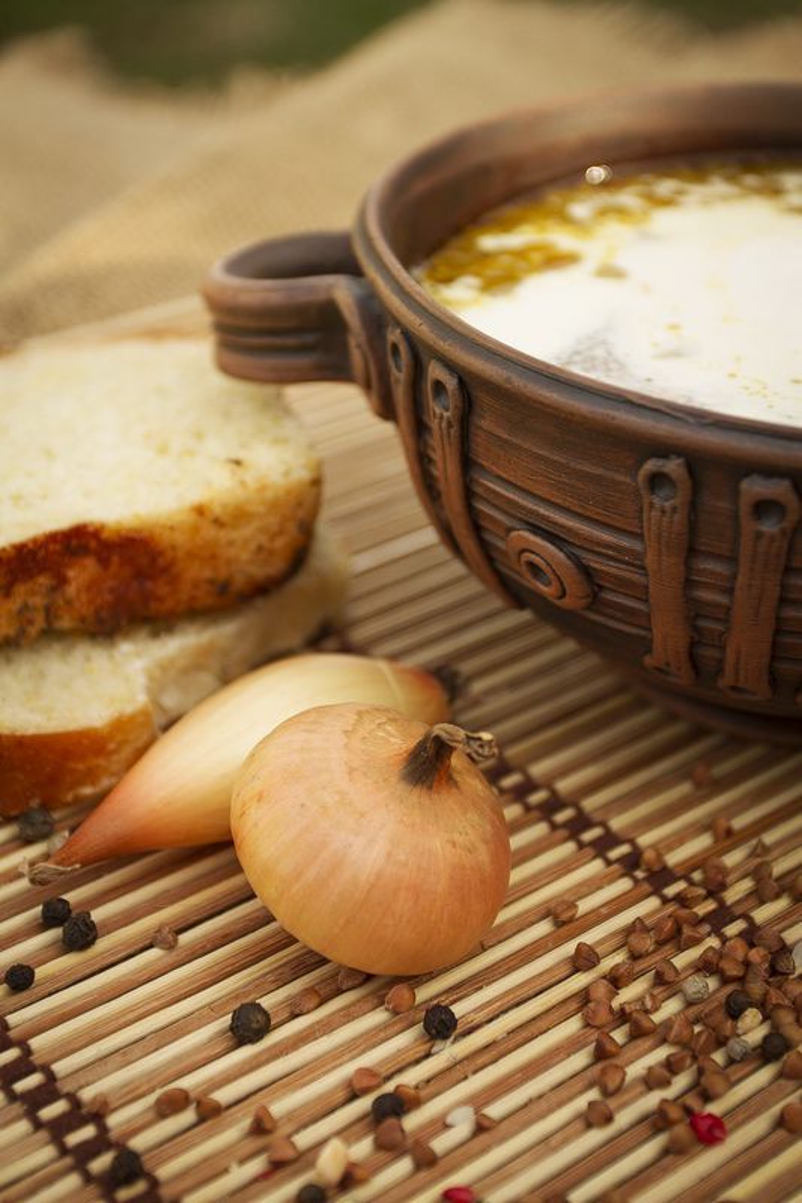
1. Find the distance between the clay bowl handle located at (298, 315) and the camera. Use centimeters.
38.7 centimeters
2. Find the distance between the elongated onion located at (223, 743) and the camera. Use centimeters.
36.1 centimeters
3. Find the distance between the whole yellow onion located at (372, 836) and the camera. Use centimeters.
32.4 centimeters
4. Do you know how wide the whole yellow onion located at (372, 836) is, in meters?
0.047 meters
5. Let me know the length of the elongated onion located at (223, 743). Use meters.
0.073 meters
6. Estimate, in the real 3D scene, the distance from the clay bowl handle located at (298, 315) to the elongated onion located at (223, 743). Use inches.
3.3 inches
